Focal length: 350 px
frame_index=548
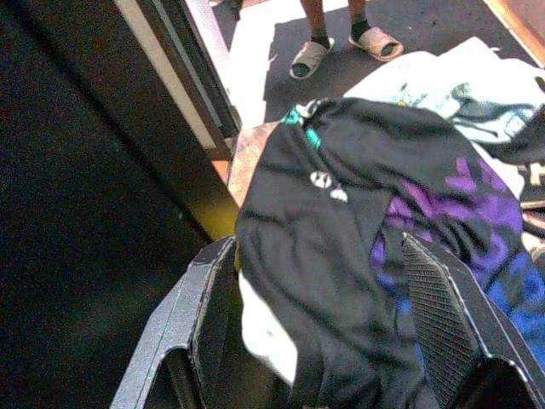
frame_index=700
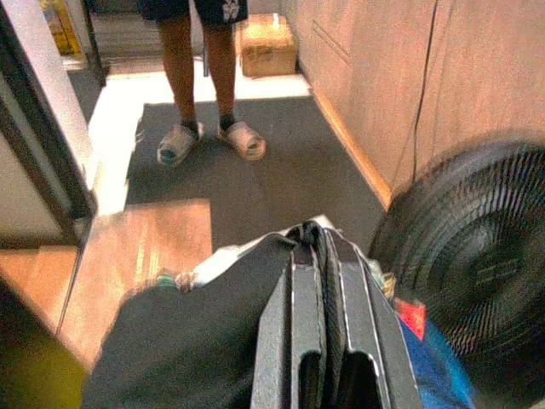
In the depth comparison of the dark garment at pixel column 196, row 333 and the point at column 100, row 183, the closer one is the dark garment at pixel column 196, row 333.
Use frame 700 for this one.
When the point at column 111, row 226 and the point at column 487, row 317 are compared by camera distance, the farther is the point at column 111, row 226.
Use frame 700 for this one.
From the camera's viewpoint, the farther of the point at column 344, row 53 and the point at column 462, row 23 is the point at column 344, row 53.
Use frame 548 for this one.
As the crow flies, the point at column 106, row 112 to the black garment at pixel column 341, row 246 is 19 cm.
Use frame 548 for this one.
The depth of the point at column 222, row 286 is 10 cm.
